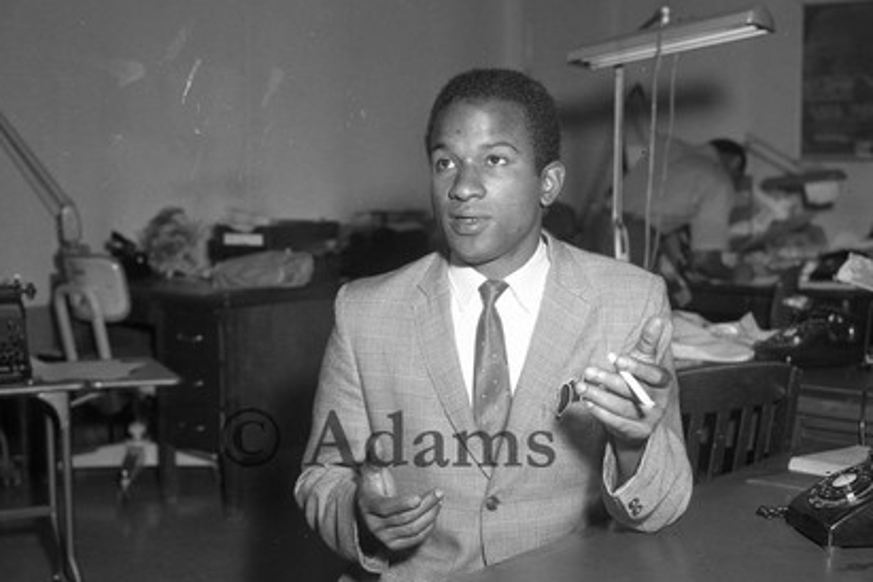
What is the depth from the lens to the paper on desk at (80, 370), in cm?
359.8
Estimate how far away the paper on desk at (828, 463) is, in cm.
212.5
